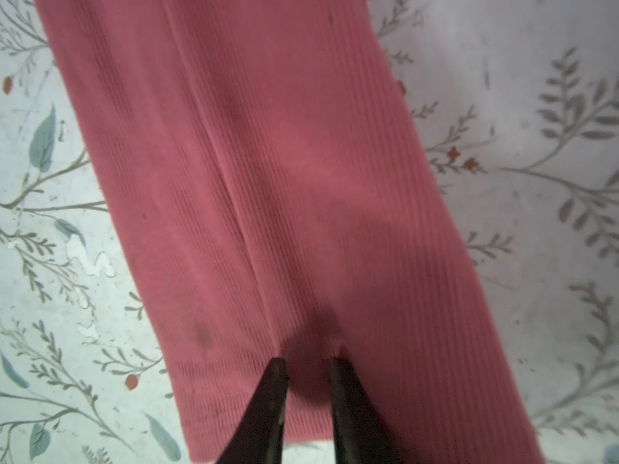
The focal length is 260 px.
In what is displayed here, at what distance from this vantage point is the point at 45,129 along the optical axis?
120 mm

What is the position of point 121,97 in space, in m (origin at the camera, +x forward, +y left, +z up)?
(0.106, 0.078, 0.052)

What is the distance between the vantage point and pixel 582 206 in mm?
81

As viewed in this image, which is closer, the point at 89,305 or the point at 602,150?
the point at 602,150

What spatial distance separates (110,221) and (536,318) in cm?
17.7

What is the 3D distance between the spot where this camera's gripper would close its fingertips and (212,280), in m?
0.053

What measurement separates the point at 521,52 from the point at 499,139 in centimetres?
2.4

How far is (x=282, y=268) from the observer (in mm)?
102

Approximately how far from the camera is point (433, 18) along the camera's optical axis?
8.0 centimetres

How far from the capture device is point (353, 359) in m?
0.095

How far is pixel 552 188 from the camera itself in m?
0.081

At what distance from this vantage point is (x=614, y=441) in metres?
0.091

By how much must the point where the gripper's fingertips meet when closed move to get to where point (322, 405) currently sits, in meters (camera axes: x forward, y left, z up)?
(0.012, -0.006, -0.018)

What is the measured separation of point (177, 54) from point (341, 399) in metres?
0.122

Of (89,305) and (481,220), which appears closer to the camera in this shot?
(481,220)

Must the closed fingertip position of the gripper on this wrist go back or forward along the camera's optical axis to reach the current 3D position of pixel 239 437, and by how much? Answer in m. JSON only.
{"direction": "back", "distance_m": 0.034}

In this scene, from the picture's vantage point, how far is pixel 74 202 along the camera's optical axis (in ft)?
0.409

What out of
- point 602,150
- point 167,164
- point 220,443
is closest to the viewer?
point 602,150

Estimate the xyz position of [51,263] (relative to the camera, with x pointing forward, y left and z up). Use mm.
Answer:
(135, 135, -15)

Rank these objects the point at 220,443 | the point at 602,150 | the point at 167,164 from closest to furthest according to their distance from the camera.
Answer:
1. the point at 602,150
2. the point at 167,164
3. the point at 220,443

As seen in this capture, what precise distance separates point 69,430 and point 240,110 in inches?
8.00

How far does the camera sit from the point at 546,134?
0.079 meters

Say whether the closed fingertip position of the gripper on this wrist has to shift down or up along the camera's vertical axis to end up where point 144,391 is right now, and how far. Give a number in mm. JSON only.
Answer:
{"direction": "down", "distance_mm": 30}

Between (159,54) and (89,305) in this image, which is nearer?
(159,54)

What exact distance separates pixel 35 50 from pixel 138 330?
0.421 feet

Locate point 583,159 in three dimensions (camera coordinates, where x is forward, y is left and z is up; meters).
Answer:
(0.078, -0.083, 0.021)

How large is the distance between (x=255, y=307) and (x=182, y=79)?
88mm
